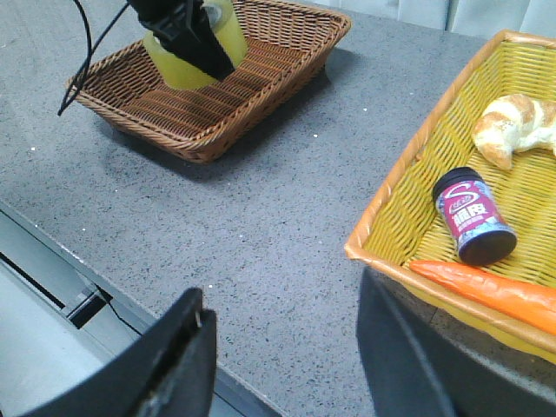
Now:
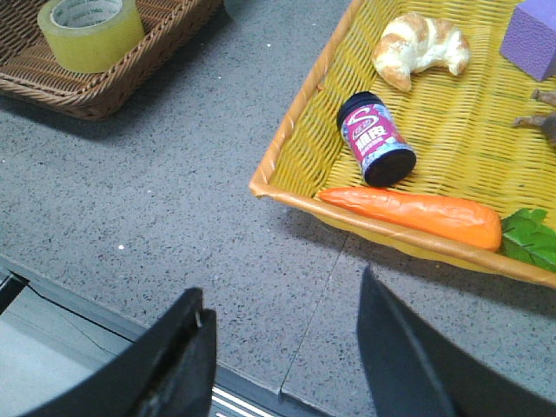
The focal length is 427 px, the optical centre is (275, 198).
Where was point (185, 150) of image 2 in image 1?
[277, 201]
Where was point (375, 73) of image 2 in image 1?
[474, 147]
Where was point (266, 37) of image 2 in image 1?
[363, 102]
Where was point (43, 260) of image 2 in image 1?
[140, 288]
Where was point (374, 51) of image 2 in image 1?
[475, 127]
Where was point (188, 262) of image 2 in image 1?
[272, 312]
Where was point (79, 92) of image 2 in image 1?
[194, 139]
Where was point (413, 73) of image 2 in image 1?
[514, 152]
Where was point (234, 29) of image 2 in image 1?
[333, 91]
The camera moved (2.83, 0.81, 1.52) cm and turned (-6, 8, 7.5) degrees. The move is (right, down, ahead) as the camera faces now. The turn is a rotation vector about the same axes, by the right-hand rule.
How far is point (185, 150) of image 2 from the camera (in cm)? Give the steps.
Same point in image 1: (277, 201)
Lens distortion: small
Without the rotation = (277, 201) rotated by (6, -8, -7.5) degrees = (214, 160)
Parallax in x = 214 - 185 = 29 px
Pixels from centre = 214 - 275 = -61 px
Depth = (focal length × move right - pixels from centre × move ahead) / parallax = (427 × 2.83 - (-61) × 1.52) / 29 = (1208.41 - (-92.72)) / 29 = 1301.13 / 29 = 44.9 cm
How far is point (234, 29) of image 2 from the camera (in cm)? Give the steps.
Same point in image 1: (333, 91)
Lens distortion: small
Without the rotation = (333, 91) rotated by (6, -8, -7.5) degrees = (256, 40)
Parallax in x = 256 - 234 = 22 px
Pixels from centre = 256 - 275 = -19 px
Depth = (focal length × move right - pixels from centre × move ahead) / parallax = (427 × 2.83 - (-19) × 1.52) / 22 = (1208.41 - (-28.88)) / 22 = 1237.29 / 22 = 56.2 cm
